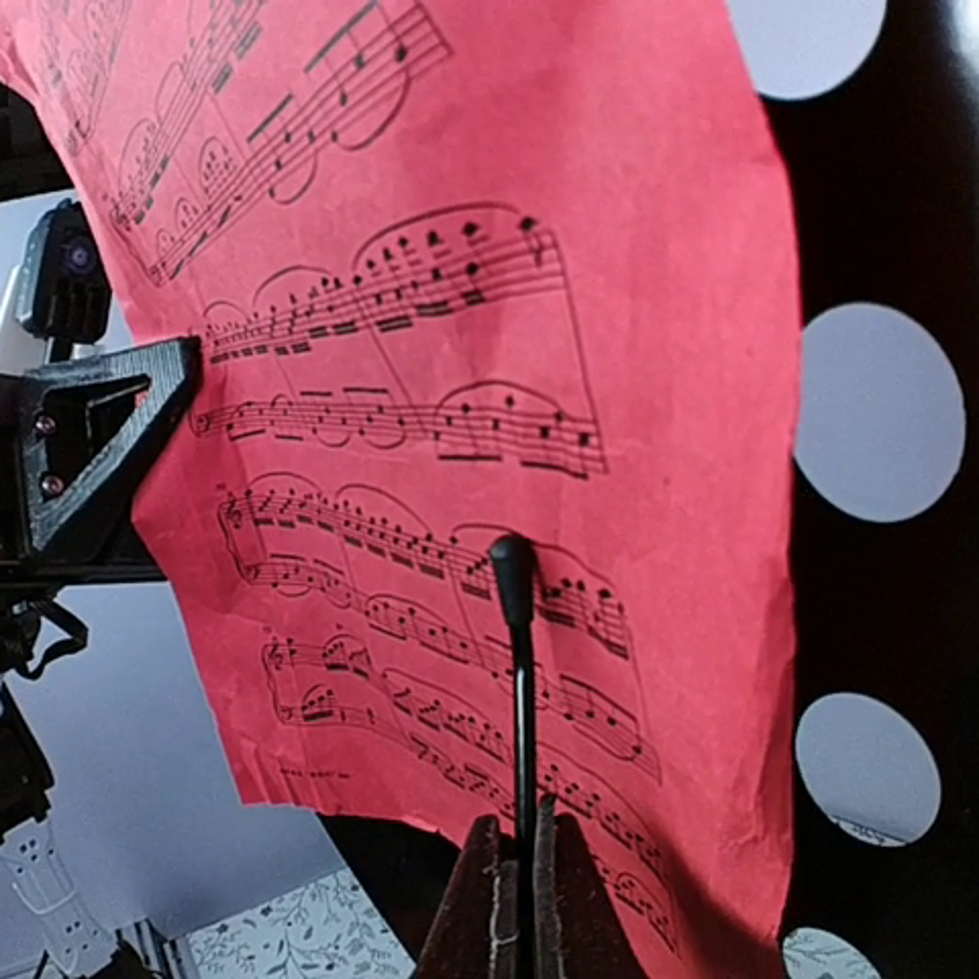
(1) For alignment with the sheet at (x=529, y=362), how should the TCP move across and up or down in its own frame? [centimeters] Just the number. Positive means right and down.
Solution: 0.1, -6.1
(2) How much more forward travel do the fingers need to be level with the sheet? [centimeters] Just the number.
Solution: 3.4
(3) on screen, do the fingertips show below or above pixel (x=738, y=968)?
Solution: above
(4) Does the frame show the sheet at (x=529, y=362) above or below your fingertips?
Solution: above
